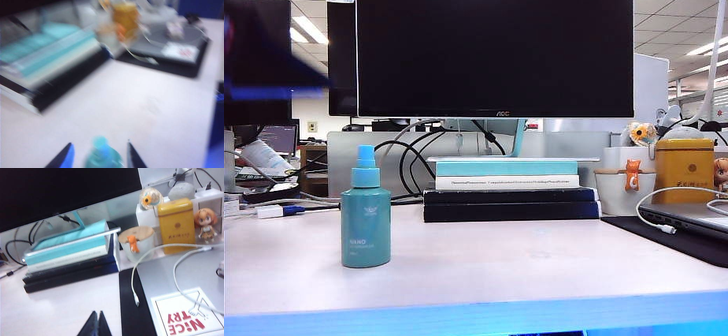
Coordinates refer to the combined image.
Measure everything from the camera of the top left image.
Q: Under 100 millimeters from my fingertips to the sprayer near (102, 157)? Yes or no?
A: yes
